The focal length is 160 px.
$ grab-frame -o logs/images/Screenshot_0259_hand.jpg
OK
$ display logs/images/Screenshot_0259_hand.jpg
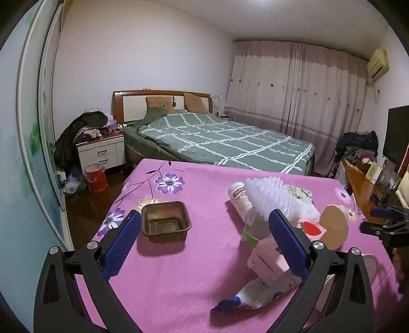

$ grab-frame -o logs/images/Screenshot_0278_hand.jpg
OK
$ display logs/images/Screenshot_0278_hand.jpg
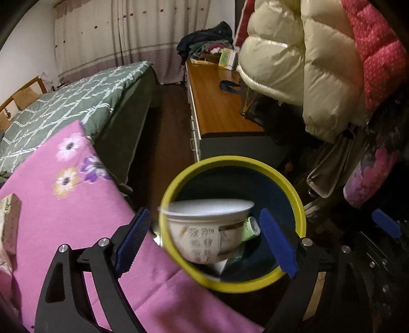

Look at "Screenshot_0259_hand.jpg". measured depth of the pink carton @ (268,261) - 0.14 m
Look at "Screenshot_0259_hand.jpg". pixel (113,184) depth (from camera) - 1.58 m
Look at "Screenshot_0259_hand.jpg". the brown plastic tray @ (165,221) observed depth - 0.25 m
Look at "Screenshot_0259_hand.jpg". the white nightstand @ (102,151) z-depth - 1.50 m
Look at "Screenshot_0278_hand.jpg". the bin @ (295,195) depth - 0.24 m
